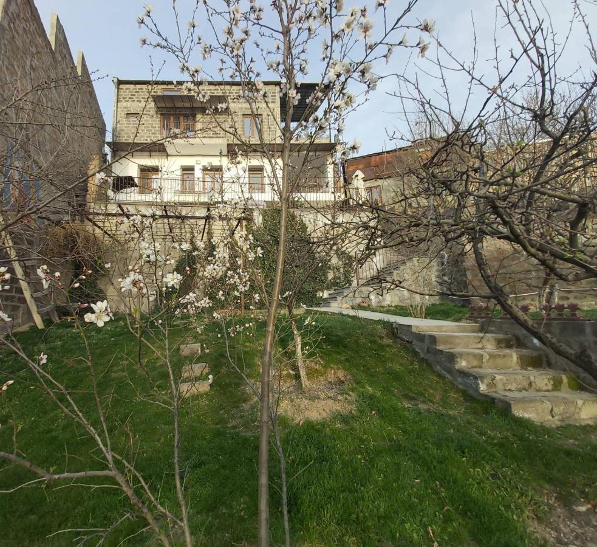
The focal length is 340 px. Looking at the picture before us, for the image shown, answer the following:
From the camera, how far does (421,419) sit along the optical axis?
3.75 meters

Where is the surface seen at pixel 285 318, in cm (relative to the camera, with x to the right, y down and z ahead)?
(-23, 76, 574)

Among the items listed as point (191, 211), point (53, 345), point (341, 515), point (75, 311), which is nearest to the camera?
point (75, 311)

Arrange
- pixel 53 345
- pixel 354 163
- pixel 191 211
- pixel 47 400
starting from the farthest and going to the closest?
pixel 354 163 → pixel 191 211 → pixel 53 345 → pixel 47 400

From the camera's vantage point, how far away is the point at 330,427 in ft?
11.8

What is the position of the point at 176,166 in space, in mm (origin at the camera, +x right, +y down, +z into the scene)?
(-6760, -5902, 18609)

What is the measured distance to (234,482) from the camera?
2.87m

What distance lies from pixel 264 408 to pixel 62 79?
327 cm

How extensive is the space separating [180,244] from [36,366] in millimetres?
2223

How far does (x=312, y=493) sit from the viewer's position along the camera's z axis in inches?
105

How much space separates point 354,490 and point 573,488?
1.87 m

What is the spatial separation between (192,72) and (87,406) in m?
4.15

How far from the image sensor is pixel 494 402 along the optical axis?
13.3 feet

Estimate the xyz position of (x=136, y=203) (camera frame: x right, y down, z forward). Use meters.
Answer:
(-5.47, -2.36, 11.33)

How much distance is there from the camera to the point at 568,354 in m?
2.56

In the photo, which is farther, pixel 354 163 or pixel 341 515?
pixel 354 163

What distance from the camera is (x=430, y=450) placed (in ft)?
10.4

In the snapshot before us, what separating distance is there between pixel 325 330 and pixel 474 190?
402cm

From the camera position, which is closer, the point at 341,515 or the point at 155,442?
the point at 341,515

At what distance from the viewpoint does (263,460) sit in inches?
52.7

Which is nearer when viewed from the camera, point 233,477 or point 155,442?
point 233,477

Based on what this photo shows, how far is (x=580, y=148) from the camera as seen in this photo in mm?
2348

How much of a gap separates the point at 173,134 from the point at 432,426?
12.3 ft
